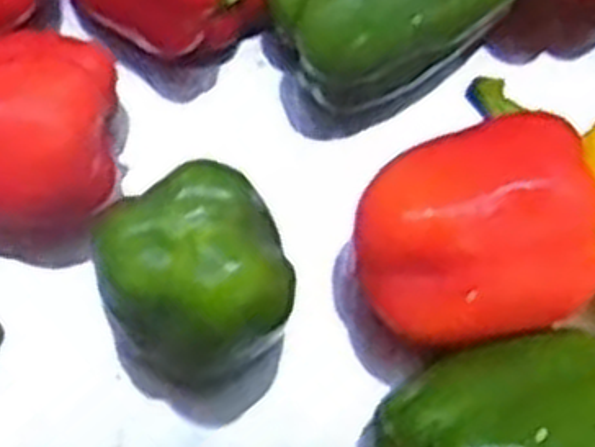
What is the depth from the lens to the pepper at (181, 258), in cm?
46.4
